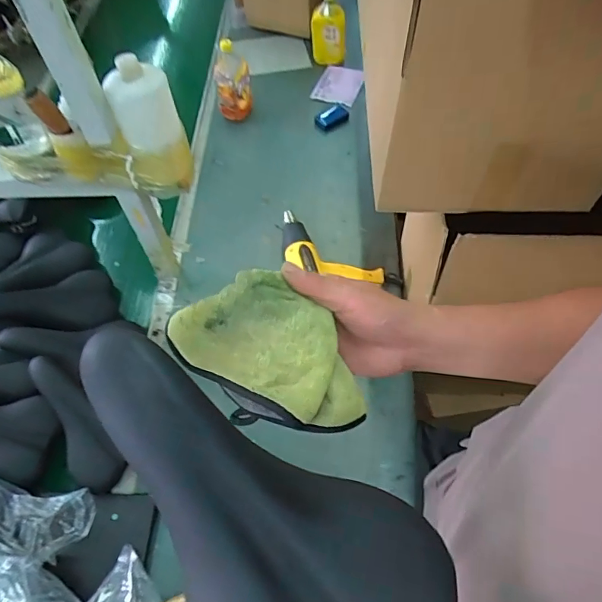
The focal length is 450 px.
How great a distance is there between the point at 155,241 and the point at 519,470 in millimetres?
820

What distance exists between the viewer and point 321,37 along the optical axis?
1.52m

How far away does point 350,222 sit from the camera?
1143mm

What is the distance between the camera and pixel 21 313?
0.91 m

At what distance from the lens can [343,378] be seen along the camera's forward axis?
0.37 m

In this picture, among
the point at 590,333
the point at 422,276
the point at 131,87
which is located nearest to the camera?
the point at 590,333

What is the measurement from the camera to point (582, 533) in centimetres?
23.7

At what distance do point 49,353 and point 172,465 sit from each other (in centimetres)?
76.2

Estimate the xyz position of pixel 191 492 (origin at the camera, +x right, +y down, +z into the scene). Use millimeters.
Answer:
(-58, 100, 237)

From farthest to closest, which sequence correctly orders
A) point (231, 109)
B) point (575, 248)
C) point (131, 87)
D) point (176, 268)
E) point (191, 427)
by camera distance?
1. point (231, 109)
2. point (176, 268)
3. point (131, 87)
4. point (575, 248)
5. point (191, 427)

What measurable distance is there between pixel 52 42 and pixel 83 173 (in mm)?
219

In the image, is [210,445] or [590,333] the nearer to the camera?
[210,445]

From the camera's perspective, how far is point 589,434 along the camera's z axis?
0.27 m

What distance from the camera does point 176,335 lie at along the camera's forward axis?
1.339ft

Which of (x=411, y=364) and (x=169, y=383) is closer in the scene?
(x=169, y=383)

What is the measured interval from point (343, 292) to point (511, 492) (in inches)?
7.63

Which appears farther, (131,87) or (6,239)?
(6,239)

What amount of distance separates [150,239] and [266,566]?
0.81m

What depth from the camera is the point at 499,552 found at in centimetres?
30.8

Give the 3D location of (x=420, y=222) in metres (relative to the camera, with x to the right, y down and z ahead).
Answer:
(0.221, -0.145, 0.835)

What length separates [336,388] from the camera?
14.39 inches

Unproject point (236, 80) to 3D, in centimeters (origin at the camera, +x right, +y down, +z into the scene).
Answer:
(-19.0, -64.3, 132.1)

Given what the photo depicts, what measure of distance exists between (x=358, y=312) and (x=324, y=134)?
1070mm
